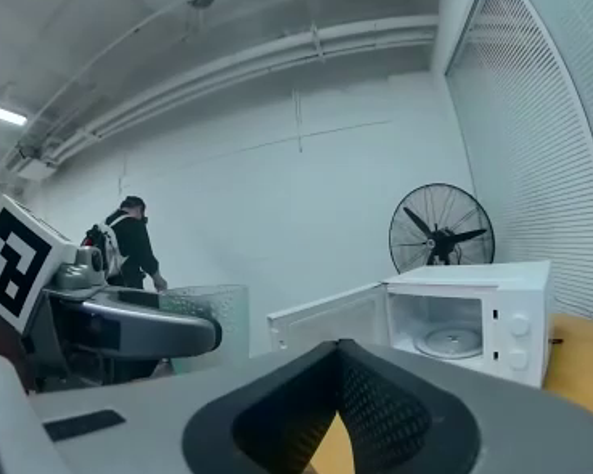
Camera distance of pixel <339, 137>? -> 1.94 metres
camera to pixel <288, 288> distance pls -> 2.05 metres
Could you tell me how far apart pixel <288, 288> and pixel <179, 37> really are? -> 2.58 metres
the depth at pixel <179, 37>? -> 1.87 metres
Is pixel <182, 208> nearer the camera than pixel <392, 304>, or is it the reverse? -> pixel <392, 304>
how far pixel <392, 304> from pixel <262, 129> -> 2.01 metres
